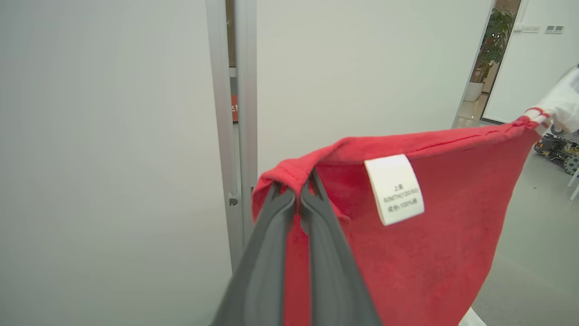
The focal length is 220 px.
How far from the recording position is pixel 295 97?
502 millimetres

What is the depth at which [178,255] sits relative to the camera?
19.51 inches

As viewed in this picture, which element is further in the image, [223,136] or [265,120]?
[265,120]

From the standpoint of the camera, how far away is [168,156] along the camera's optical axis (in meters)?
0.40

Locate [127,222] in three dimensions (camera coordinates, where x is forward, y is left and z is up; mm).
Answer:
(409, 306, -126)

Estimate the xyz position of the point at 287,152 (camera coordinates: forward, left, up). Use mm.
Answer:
(548, 3, 9)

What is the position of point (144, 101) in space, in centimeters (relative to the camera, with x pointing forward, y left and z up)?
(35.2, 23.4, 8.8)

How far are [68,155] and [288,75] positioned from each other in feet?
1.34

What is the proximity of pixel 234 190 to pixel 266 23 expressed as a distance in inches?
13.93

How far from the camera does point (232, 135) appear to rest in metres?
0.46

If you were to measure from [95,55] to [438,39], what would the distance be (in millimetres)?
860

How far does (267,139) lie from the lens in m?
0.50

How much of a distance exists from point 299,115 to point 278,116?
58mm

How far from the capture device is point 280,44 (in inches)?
17.14

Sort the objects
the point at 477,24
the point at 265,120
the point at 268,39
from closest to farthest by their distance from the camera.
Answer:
the point at 268,39 → the point at 265,120 → the point at 477,24

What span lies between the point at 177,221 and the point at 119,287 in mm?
189

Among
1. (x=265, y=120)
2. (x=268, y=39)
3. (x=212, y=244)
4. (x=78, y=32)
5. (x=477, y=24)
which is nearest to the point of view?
(x=78, y=32)

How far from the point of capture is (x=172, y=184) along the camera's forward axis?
42.6cm

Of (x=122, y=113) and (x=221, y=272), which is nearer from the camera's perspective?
(x=122, y=113)

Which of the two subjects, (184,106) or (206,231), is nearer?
(184,106)

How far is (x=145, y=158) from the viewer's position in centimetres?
38.4

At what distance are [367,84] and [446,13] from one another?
357mm

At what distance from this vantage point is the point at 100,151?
13.60 inches
